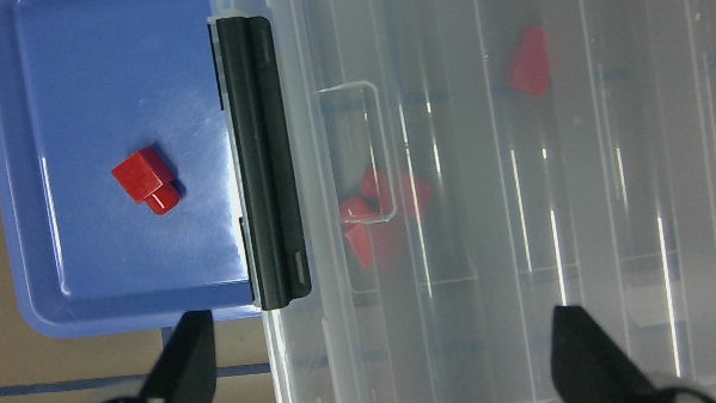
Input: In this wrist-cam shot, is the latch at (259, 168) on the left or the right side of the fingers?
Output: left
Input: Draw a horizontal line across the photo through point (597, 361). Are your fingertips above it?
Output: yes
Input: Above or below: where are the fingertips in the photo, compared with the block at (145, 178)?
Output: below
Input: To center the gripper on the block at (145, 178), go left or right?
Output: left
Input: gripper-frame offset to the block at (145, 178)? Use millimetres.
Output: 180 to the left, 28 down, 314 forward
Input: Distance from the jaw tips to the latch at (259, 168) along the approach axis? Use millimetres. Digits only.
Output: 167
